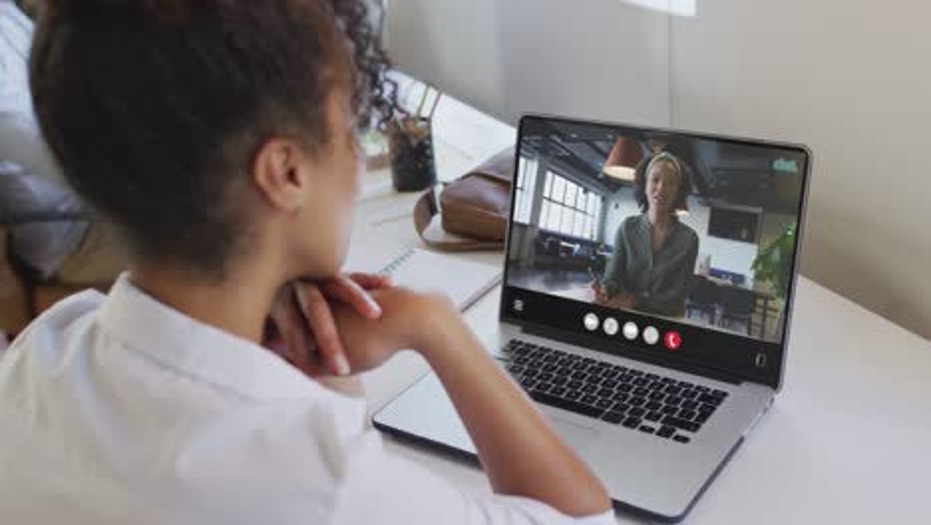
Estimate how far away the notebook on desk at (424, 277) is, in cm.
131.0
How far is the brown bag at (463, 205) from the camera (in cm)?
139.9
